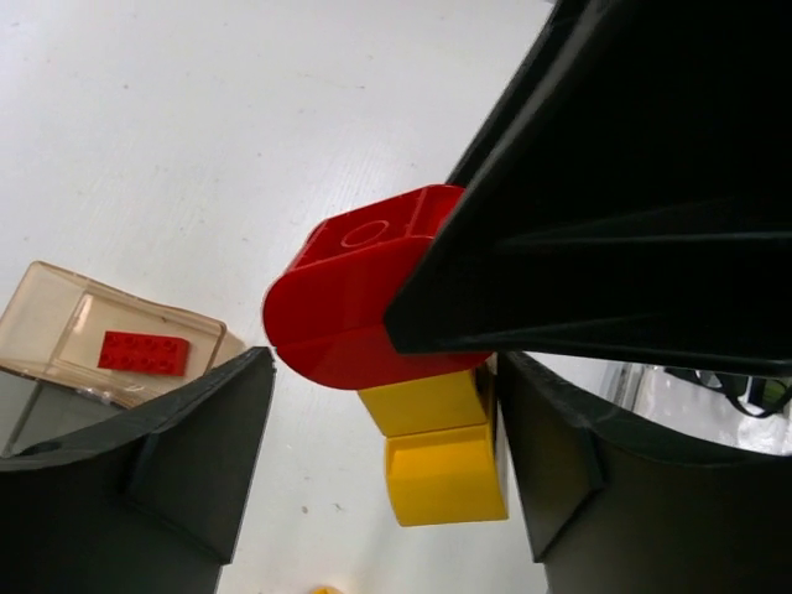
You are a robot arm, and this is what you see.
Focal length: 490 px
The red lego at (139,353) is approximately 3.1 cm in width.
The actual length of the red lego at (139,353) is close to 6.7 cm.
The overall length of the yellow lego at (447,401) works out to 3.0 cm.
